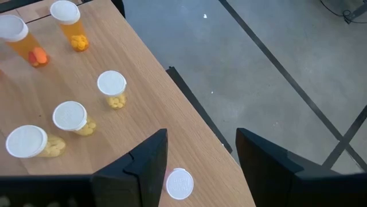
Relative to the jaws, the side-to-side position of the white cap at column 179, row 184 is 1.8 cm left.
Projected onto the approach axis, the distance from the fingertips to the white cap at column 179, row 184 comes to 3.8 cm.
